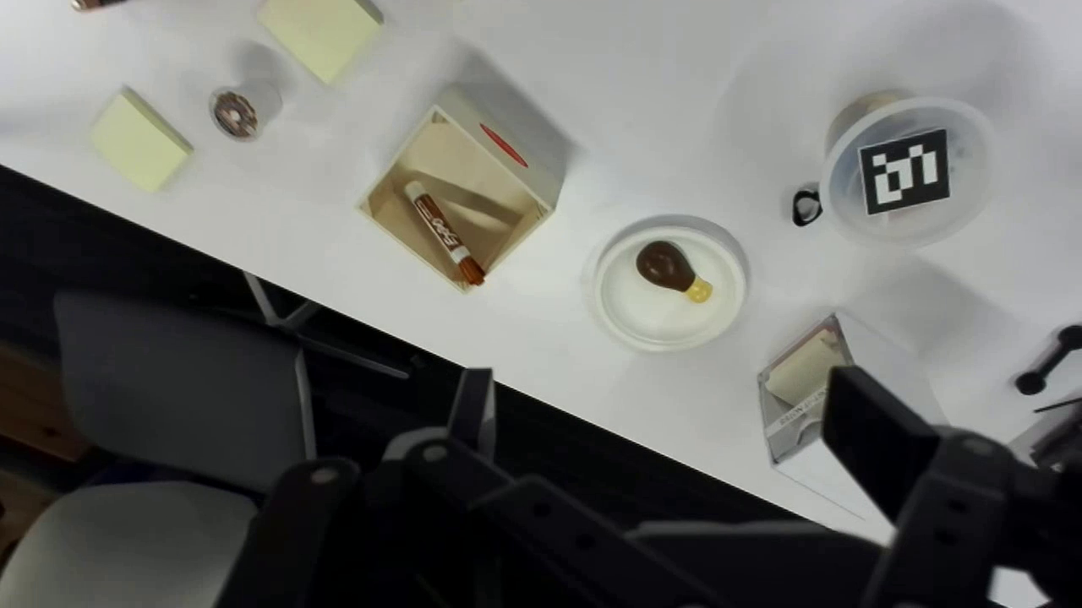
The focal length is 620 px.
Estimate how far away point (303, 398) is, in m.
1.179
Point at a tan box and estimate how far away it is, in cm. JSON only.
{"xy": [494, 188], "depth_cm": 59.9}
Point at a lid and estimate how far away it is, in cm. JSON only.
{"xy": [907, 171], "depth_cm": 45.7}
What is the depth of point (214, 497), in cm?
125.9
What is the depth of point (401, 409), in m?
1.858
